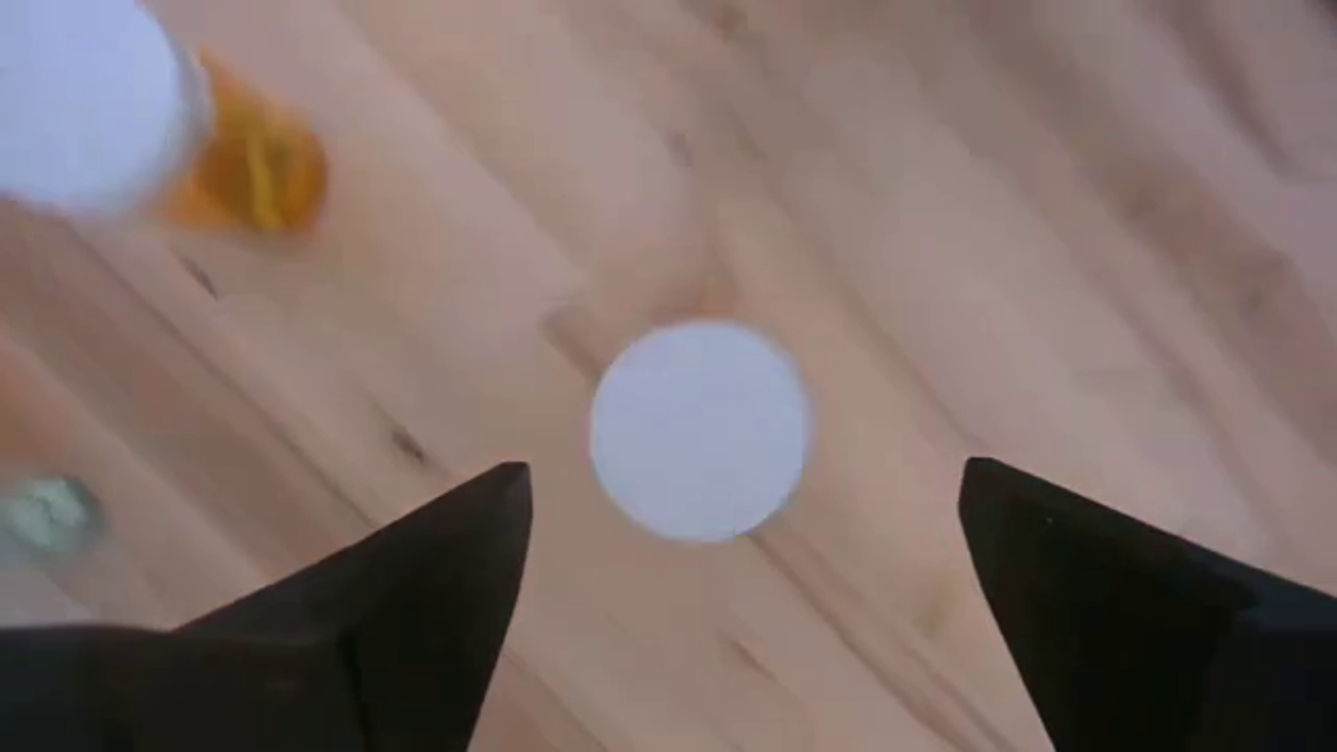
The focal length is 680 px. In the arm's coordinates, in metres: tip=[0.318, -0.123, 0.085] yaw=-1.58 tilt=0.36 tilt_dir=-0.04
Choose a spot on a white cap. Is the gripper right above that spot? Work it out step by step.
White cap: pixel (700, 427)
Spot straight below the gripper: (723, 469)
Error right in the picture ≈ -0.005 m
Error up in the picture ≈ 0.008 m
Picture right, in the arm's axes = (cos(yaw), sin(yaw)) = (cos(-1.58), sin(-1.58)) = (-0.009, -1.000)
Picture up, in the arm's axes = (-sin(yaw), cos(yaw)) = (1.000, -0.009)
Move = error right × picture right + error up × picture up = -0.005 × (-0.009, -1.000) + 0.008 × (1.000, -0.009) = (0.008, 0.005) m
Goal = tip + move = (0.318, -0.123) + (0.008, 0.005) = (0.326, -0.118) m
Length of the move = √(0.008² + 0.005²) = 0.009 m
Lined up (within 0.02 m)? 0.009 < 0.02, so yes
